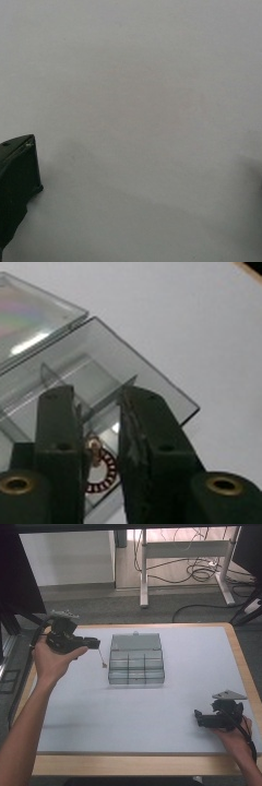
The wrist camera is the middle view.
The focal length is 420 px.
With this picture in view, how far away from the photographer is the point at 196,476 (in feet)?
0.26

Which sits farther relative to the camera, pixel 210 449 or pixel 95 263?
pixel 95 263

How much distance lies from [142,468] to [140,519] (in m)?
0.01

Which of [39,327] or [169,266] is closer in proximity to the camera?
[39,327]

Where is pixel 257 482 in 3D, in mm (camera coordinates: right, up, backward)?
(110, -80, -388)

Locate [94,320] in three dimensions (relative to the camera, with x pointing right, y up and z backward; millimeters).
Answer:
(-34, 63, -378)

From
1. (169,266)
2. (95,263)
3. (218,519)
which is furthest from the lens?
(169,266)

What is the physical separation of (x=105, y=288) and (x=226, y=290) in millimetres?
155

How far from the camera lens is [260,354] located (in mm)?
488

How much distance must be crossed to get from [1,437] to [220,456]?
0.639 ft

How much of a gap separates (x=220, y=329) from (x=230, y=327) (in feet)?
0.05

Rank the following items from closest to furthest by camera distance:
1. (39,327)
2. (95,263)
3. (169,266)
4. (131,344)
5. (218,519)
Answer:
(218,519)
(39,327)
(131,344)
(95,263)
(169,266)

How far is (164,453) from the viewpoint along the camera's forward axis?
0.267 feet

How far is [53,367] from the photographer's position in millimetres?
376

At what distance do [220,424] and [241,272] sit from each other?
248 mm

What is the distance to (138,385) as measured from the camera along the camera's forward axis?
1.258 ft

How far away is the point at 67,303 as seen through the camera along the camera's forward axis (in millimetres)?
393

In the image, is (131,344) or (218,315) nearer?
(131,344)

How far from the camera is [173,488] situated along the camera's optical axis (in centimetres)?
8.2

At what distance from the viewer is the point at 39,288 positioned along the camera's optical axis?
44.7 cm

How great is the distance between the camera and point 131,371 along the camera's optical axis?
1.251 feet

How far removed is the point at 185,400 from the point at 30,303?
171mm

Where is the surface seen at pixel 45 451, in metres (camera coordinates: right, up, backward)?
(-0.017, -0.011, -0.079)
